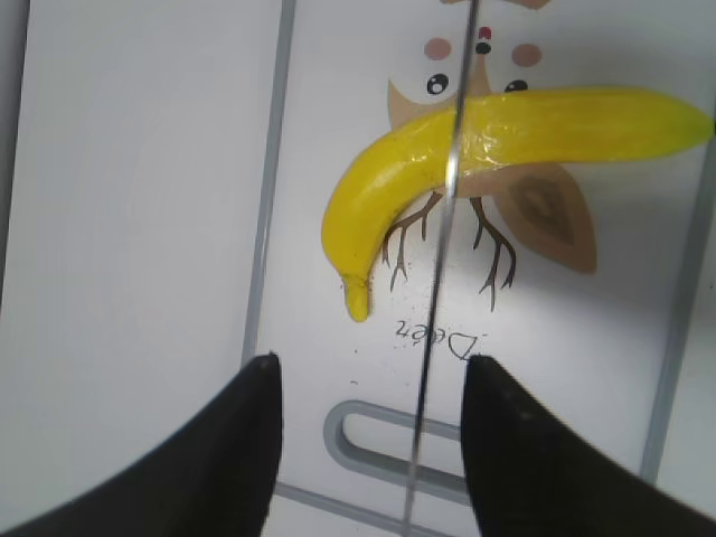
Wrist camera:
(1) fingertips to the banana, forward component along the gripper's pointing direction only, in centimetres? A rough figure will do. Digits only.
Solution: 14
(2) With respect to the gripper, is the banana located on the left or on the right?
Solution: right
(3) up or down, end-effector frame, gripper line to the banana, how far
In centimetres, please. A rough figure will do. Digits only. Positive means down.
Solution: -4
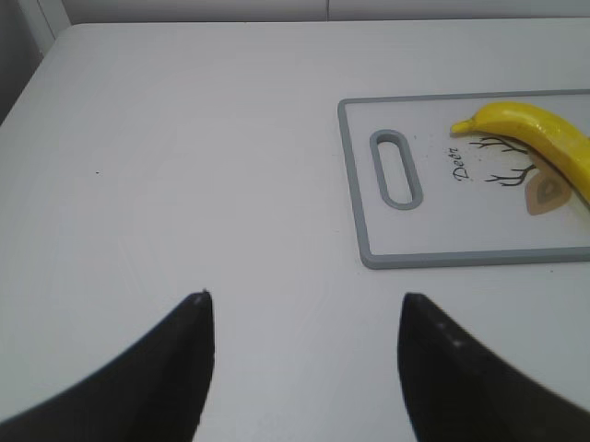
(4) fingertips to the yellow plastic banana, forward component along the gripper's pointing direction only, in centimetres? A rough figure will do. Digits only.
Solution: 34
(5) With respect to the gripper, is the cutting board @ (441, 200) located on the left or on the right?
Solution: right
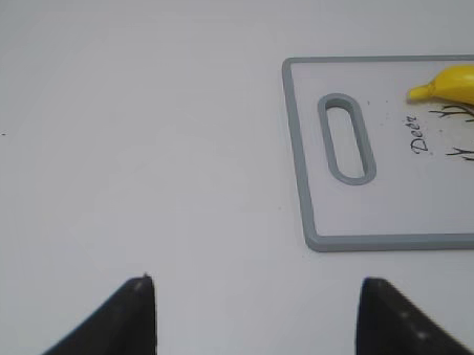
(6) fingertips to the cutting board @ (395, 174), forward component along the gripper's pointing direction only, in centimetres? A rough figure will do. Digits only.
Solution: 30
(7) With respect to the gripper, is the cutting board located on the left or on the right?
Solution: right
